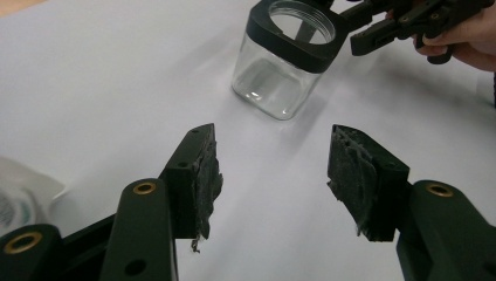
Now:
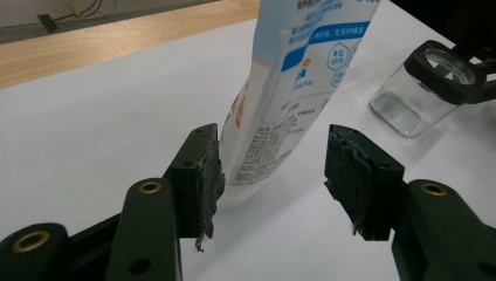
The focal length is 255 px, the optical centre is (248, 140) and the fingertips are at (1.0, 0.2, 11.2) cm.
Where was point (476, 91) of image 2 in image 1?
[335, 51]
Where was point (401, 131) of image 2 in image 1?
[275, 113]
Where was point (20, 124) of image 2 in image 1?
out of view
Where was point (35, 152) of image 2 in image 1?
out of view
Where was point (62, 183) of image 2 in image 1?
out of view
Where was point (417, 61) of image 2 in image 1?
[257, 24]
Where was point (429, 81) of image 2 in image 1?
[279, 48]
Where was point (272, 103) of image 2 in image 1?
out of view
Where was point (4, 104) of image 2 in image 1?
out of view
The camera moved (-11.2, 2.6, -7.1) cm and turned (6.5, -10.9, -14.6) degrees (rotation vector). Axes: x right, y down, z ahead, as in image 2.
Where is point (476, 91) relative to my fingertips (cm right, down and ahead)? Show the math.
In image 1: (335, 51)
Lens distortion: small
With the camera's turn undone = (335, 51) rotated by (-6.5, 10.9, 14.6) degrees = (408, 108)
Shift in x = 408 - 476 = -68 px
Pixels from centre = 408 - 248 = 160 px
Depth = (focal length × move right - pixels from centre × move ahead) / shift = (255 × (-11.2) - 160 × (-7.1)) / (-68) = (-2856 - (-1136)) / (-68) = -1720 / (-68) = 25.3 cm
Right of the camera ≈ 23.0 cm
Down from the camera ≈ -4.9 cm
Offset = (right, down, depth) - fingertips = (23.0, -4.9, 25.3) - (1.0, 0.2, 11.2) = (22.0, -5.1, 14.1) cm
Between the fingers? no
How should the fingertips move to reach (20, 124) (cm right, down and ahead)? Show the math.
In image 1: out of view, so can't triangulate
Estimated depth ≈ 20.8 cm
Right of the camera ≈ -18.8 cm
Down from the camera ≈ -1.3 cm
Offset = (right, down, depth) - fingertips = (-18.8, -1.3, 20.8) - (1.0, 0.2, 11.2) = (-19.8, -1.5, 9.6) cm
Between the fingers? no
